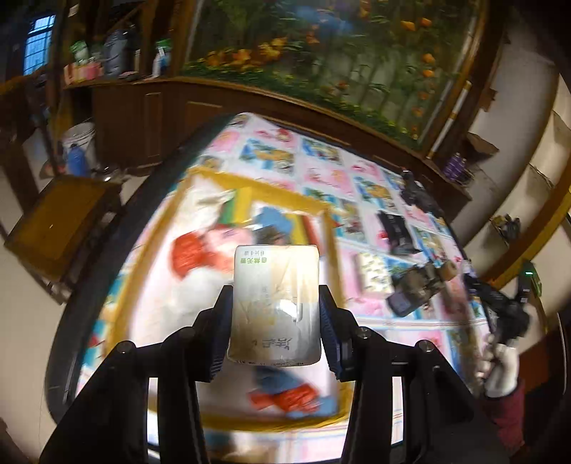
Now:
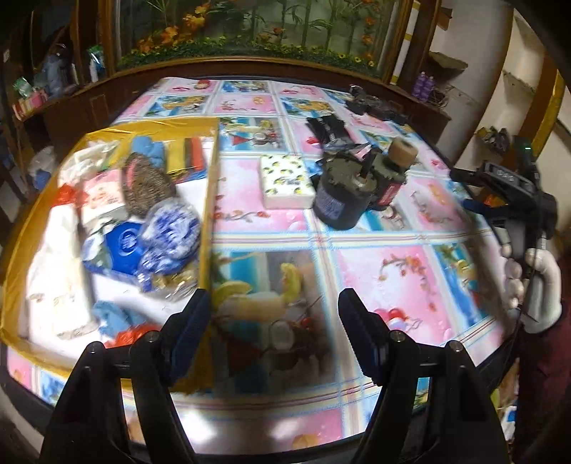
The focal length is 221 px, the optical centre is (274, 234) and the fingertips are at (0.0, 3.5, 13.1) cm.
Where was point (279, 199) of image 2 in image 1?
[372, 292]
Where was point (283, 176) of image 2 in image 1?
[377, 275]
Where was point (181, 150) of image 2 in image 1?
[300, 227]
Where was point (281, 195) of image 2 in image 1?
[375, 291]
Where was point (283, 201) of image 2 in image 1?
[373, 293]
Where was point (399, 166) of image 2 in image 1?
[443, 279]
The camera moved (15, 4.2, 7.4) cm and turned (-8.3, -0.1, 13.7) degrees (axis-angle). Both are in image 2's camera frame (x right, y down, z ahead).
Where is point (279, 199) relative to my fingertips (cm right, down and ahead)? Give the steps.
Match in image 1: (372, 292)
Lens distortion: too large to triangulate
Depth ≈ 22.4 cm
Right of the camera = (x - centre x) * depth / focal length = (279 - 274) * 22.4 / 221 = 0.5 cm
Down from the camera = (y - centre y) * depth / focal length = (199 - 234) * 22.4 / 221 = -3.5 cm
From the fingertips = (right, down, depth) - fingertips = (0.5, -3.5, 22.4) - (0.0, 3.5, 13.1) = (0.5, -7.0, 9.3) cm
Between the fingers? no
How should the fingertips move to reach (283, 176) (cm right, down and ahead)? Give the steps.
Match in image 1: (377, 275)
Lens distortion: too large to triangulate
Depth ≈ 23.2 cm
Right of the camera ≈ 1.0 cm
Down from the camera ≈ -6.3 cm
From the fingertips = (right, down, depth) - fingertips = (1.0, -6.3, 23.2) - (0.0, 3.5, 13.1) = (1.0, -9.8, 10.1) cm
Between the fingers? no
